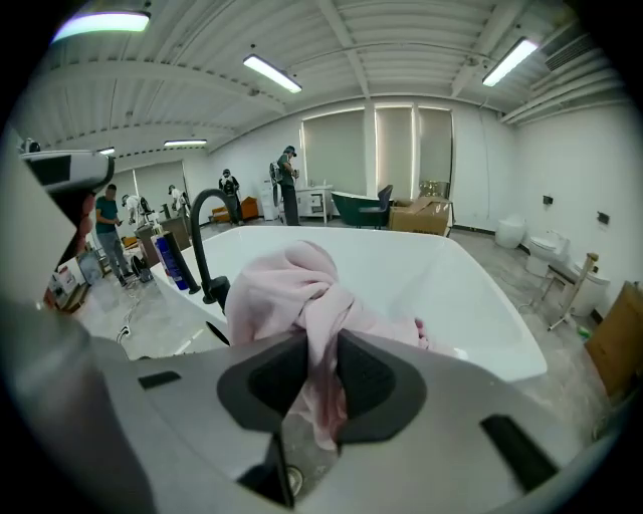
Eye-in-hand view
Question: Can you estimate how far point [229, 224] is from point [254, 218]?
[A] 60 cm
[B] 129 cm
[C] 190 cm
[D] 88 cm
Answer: [D]

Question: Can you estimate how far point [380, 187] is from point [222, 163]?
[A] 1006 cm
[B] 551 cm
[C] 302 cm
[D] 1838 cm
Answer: [B]

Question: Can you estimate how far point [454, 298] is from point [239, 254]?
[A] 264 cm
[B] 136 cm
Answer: [B]

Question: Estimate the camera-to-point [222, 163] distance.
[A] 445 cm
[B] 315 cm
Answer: [A]

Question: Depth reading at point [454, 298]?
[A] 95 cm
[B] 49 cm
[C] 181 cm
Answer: [B]

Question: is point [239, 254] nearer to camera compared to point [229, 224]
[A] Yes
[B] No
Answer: [A]

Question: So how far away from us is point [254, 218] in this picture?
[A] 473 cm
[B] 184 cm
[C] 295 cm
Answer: [A]

